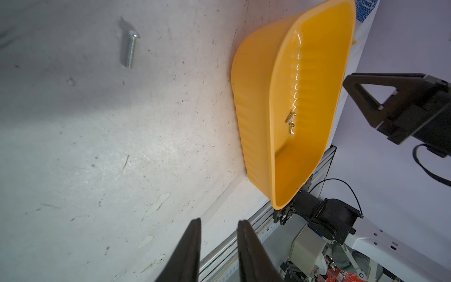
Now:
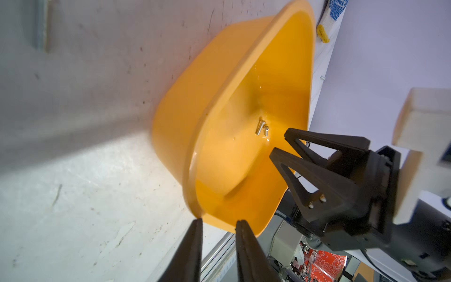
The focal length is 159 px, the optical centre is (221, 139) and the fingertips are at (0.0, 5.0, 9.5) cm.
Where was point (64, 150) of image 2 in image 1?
[132, 131]
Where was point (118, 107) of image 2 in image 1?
[166, 103]
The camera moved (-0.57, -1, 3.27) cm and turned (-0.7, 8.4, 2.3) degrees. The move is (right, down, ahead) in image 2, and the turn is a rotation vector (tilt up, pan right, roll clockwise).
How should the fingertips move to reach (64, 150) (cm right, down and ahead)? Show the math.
Same point in image 1: (132, 131)
Lens distortion: small
Without the rotation = (132, 131) rotated by (0.7, -8.4, -2.3) degrees = (98, 133)
Shift in x = 98 - 64 = 34 px
Pixels from centre = 98 - 221 = -123 px
Depth = (focal length * move right - pixels from centre * move ahead) / shift = (159 * (-0.57) - (-123) * 3.27) / 34 = (-90.63 - (-402.21)) / 34 = 311.58 / 34 = 9.2 cm
Right of the camera = (x - centre x) * depth / focal length = (64 - 221) * 9.2 / 159 = -9.1 cm
Down from the camera = (y - centre y) * depth / focal length = (150 - 139) * 9.2 / 159 = 0.6 cm
From the fingertips = (right, down, depth) - fingertips = (-9.1, 0.6, 9.2) - (0.0, 5.0, 9.5) = (-9.1, -4.4, -0.3) cm
Between the fingers? no
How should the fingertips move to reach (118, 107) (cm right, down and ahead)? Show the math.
Same point in image 1: (166, 103)
Lens distortion: small
Without the rotation = (166, 103) rotated by (0.7, -8.4, -2.3) degrees = (137, 101)
Shift in x = 137 - 118 = 19 px
Pixels from centre = 137 - 221 = -84 px
Depth = (focal length * move right - pixels from centre * move ahead) / shift = (159 * (-0.57) - (-84) * 3.27) / 19 = (-90.63 - (-274.68)) / 19 = 184.05 / 19 = 9.7 cm
Right of the camera ≈ -6.3 cm
Down from the camera ≈ -1.8 cm
From the fingertips = (right, down, depth) - fingertips = (-6.3, -1.8, 9.7) - (0.0, 5.0, 9.5) = (-6.3, -6.8, 0.2) cm
Between the fingers? no
